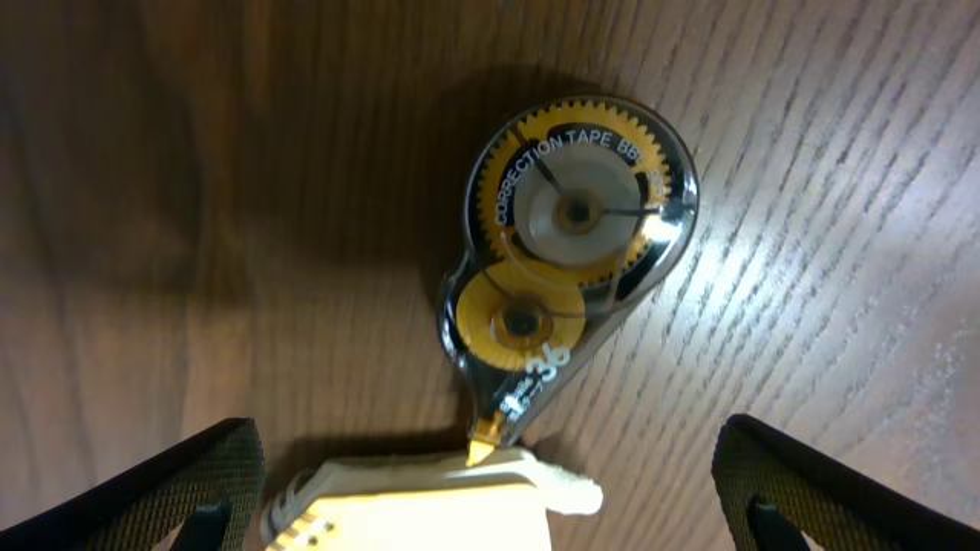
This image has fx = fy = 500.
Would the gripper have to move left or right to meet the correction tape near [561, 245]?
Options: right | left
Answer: right
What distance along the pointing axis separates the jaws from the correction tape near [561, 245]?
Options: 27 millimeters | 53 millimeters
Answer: 27 millimeters
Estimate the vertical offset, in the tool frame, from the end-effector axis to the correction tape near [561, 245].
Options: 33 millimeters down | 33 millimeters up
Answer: 33 millimeters up
